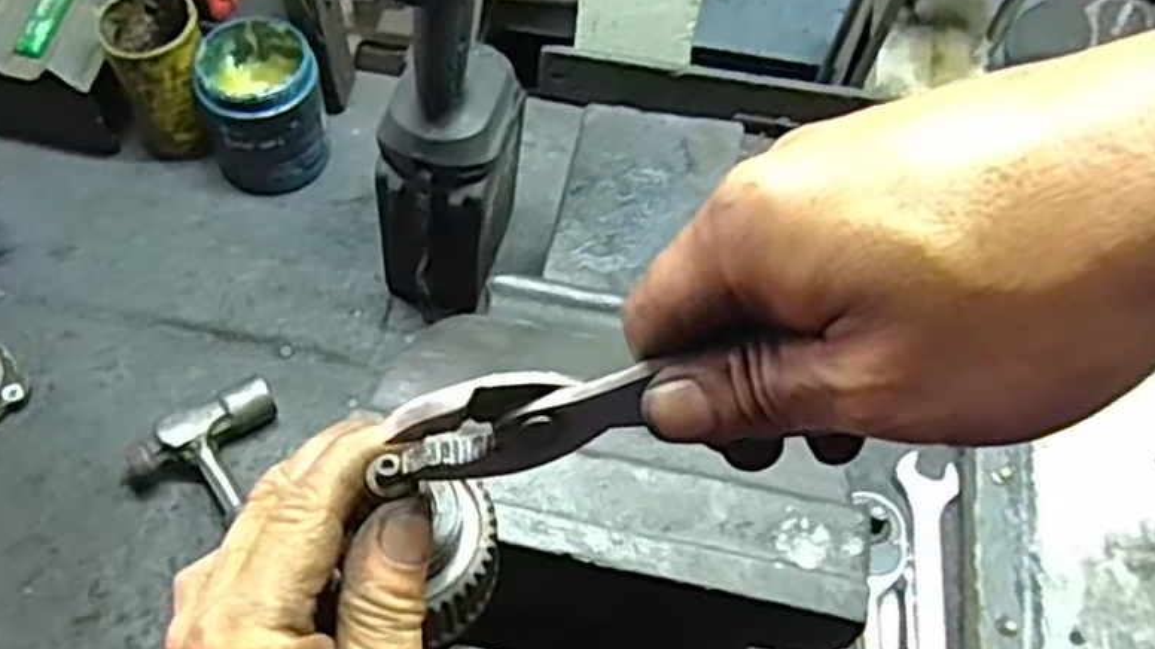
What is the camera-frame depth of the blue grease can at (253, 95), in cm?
78.5
